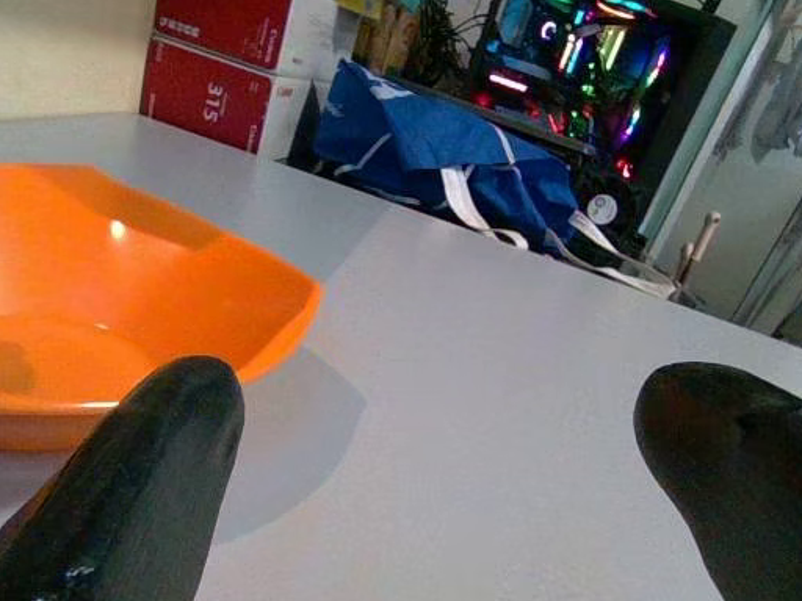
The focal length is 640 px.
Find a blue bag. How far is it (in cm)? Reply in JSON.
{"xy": [420, 151], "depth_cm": 80.6}
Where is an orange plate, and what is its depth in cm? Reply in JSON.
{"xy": [155, 282], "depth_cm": 30.0}
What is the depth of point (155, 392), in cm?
8.1
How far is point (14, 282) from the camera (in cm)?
27.6
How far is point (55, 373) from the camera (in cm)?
24.8
